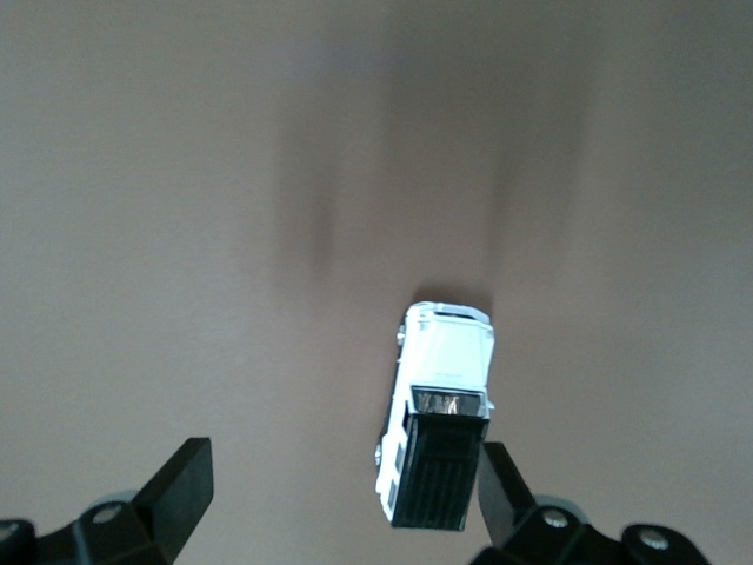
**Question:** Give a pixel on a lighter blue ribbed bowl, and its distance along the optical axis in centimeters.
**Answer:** not in frame

